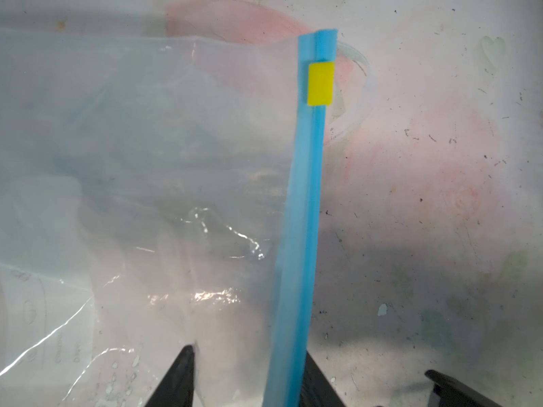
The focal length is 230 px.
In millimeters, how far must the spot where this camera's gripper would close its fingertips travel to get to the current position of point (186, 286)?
92

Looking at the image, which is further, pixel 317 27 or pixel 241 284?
pixel 317 27

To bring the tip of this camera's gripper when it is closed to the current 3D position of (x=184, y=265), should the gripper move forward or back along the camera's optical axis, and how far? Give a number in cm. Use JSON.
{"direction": "forward", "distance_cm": 7.6}

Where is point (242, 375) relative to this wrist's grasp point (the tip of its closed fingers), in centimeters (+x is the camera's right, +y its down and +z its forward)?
(-1.0, 7.0, 8.2)

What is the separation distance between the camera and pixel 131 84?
0.546 feet

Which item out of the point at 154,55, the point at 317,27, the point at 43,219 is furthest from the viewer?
the point at 317,27

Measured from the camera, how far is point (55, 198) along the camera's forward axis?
142 mm

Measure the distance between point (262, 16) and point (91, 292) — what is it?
0.248 metres

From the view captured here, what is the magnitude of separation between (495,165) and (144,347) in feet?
1.240

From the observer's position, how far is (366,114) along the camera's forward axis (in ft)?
0.766

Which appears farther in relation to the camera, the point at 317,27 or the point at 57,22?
the point at 317,27

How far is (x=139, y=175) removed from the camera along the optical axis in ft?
0.530

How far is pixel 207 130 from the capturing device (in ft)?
0.597

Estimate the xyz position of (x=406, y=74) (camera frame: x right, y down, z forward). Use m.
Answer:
(0.128, -0.116, 0.253)

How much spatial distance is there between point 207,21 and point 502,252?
1.181ft

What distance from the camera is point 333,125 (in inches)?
8.68

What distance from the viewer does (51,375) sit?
129 millimetres

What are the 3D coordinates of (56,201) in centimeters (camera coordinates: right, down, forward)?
(-15.1, -0.1, 14.1)

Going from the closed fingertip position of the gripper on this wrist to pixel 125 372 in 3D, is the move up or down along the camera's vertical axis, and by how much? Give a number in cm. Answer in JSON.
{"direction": "down", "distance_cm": 5.7}

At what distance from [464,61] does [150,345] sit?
392 mm

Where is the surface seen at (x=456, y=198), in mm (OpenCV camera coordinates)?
(185, -3, 260)

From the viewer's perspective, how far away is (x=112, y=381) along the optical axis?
14.1 cm

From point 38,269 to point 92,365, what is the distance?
0.241 feet

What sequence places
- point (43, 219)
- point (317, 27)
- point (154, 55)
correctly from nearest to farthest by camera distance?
point (43, 219), point (154, 55), point (317, 27)

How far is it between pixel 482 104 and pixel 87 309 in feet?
1.346

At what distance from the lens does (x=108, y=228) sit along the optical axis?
151mm

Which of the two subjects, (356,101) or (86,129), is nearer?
(86,129)
